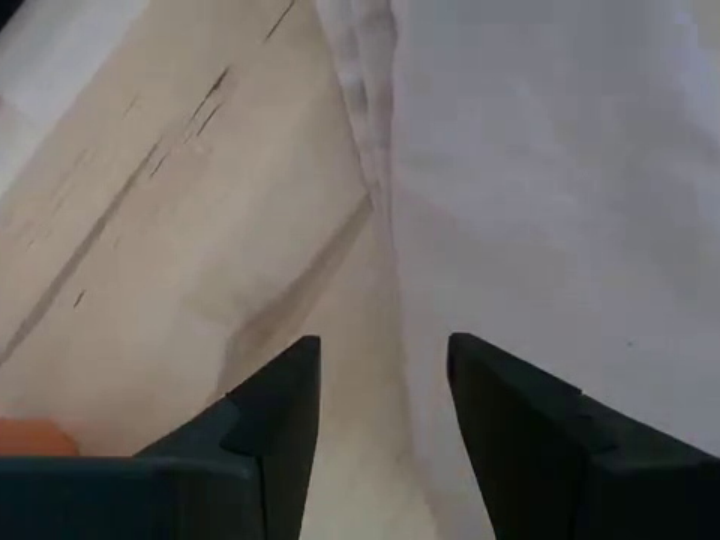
Q: Can you tell how far point (71, 474) is from the camera, in centimeters?
A: It's about 3.3cm away.
Q: Camera distance of point (587, 431), in centimeters?
A: Roughly 6.4cm from the viewpoint.
Q: How far is point (146, 170) from where the picture was taken, in centimeters?
A: Its depth is about 19.7cm.
